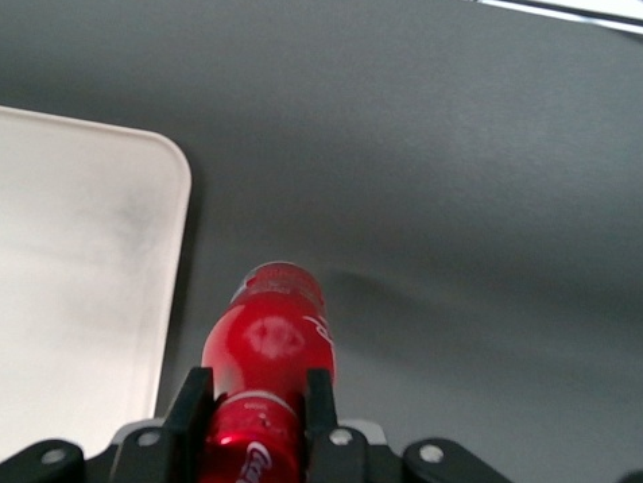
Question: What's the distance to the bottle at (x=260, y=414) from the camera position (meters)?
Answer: 0.127 meters

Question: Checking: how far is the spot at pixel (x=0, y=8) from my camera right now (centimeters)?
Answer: 34.8 centimeters

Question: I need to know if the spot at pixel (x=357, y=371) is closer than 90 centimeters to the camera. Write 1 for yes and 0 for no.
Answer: 1

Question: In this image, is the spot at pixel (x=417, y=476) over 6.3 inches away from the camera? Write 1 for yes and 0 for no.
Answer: 0

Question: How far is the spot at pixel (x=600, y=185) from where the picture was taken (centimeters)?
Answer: 37.9 centimeters

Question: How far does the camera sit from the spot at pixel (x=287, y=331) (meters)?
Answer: 0.176 meters

